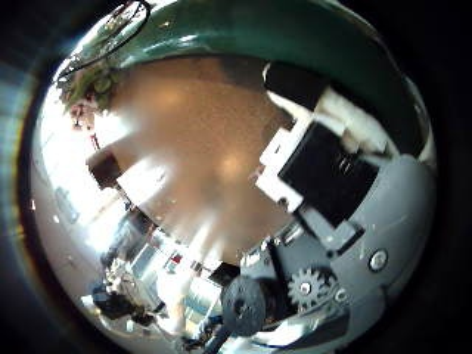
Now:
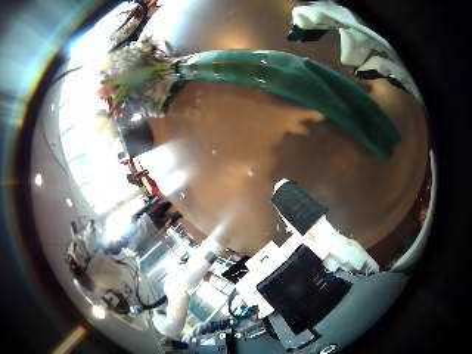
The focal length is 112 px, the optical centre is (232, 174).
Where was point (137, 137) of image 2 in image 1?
[104, 171]
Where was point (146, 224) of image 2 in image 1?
[130, 232]
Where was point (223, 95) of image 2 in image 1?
[167, 163]
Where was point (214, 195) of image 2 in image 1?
[185, 227]
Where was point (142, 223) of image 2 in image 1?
[126, 231]
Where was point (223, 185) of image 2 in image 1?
[190, 225]
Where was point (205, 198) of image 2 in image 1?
[178, 227]
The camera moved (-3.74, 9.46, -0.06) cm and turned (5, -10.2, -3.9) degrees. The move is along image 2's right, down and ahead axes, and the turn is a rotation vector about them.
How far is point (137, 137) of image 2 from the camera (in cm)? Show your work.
Same point in image 1: (104, 171)
Lens distortion: too large to triangulate
Depth ≈ 25.3 cm
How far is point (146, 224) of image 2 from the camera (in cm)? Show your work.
Same point in image 1: (130, 232)
Lens distortion: too large to triangulate
Depth ≈ 110.3 cm
